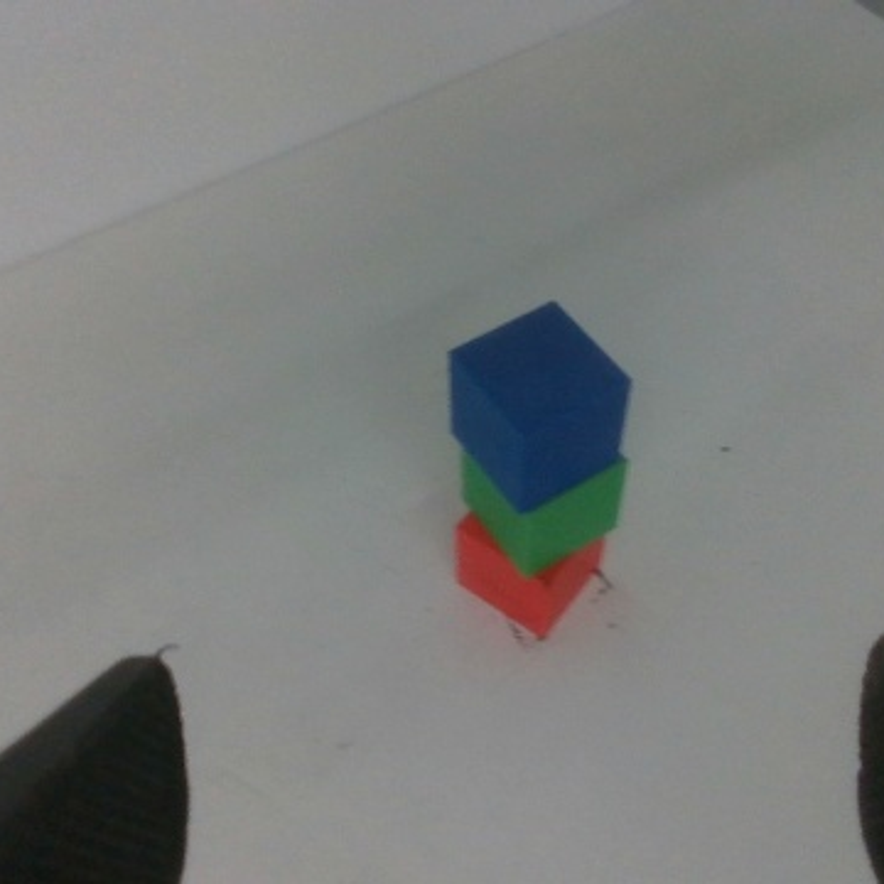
<question>Give me the width of the deep blue cube at (538, 381), please.
Options: 1.8 inches | 1.2 inches | 2.8 inches</question>
<answer>2.8 inches</answer>
<question>How far is the deep blue cube at (538, 381) from where the picture was taken?
Options: 16.3 inches | 8.6 inches</question>
<answer>16.3 inches</answer>
<question>Let me know the depth of the green cube at (538, 536).
Options: 18.0 inches | 11.3 inches</question>
<answer>18.0 inches</answer>
